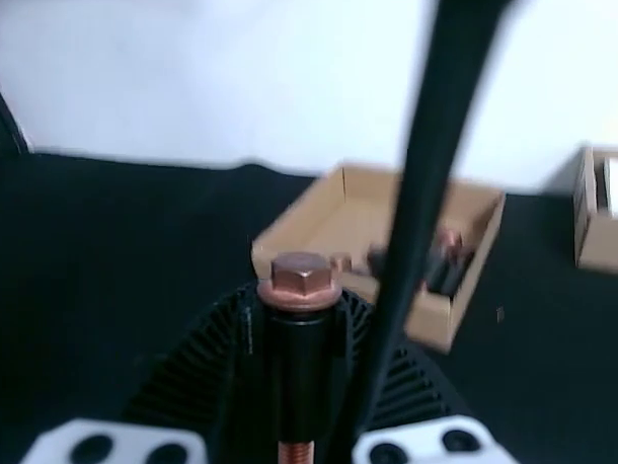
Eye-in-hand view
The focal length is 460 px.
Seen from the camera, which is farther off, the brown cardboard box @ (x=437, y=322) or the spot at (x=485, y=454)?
The brown cardboard box @ (x=437, y=322).
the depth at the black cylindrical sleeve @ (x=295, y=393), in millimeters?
117 mm.
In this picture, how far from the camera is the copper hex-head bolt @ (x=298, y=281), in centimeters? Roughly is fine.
11 cm.
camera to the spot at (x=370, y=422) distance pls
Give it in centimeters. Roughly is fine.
8 cm.
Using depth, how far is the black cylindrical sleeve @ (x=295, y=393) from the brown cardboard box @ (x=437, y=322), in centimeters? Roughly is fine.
19 cm.
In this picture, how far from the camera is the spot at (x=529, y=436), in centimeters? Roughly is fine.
25 cm.
